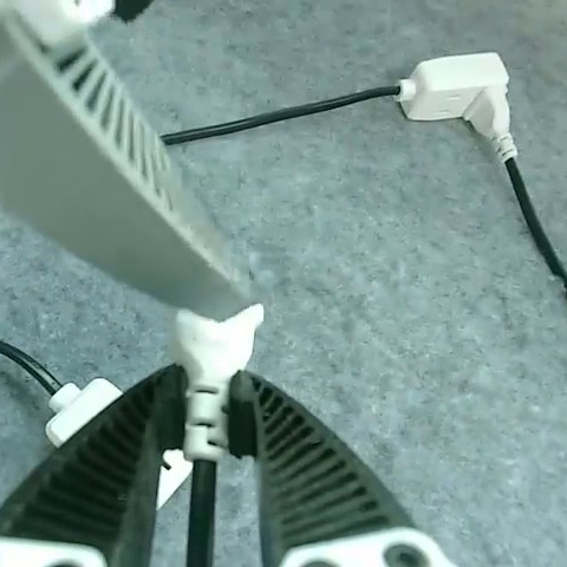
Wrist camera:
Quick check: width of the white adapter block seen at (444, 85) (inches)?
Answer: Roughly 1.2 inches
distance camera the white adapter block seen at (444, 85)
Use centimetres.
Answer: Roughly 26.7 centimetres
